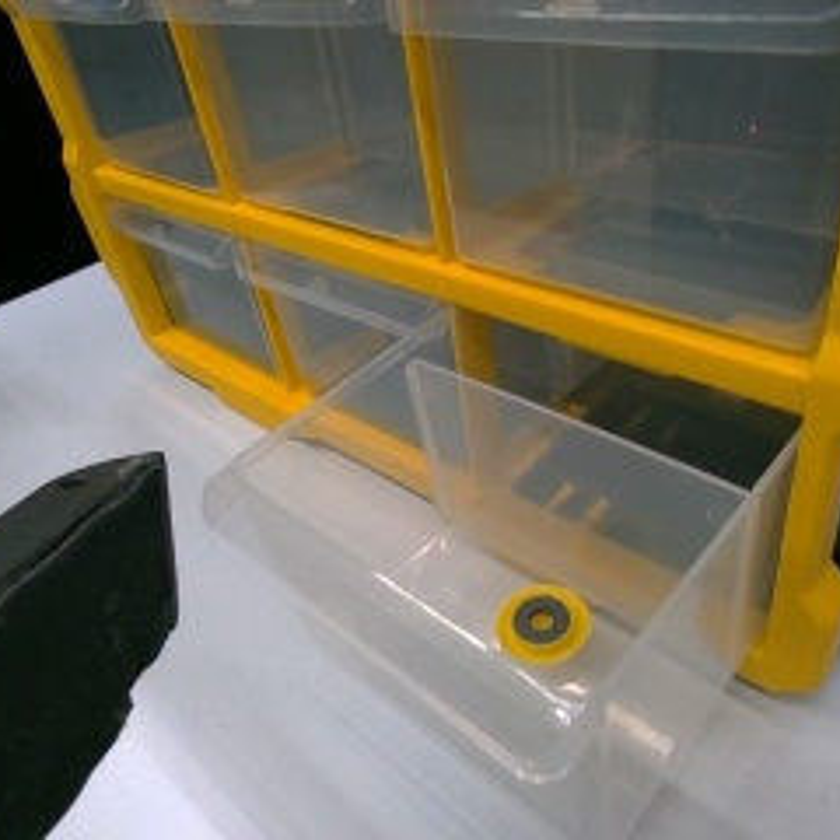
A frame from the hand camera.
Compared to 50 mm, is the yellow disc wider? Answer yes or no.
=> no
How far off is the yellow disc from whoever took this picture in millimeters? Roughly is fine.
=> roughly 239 mm
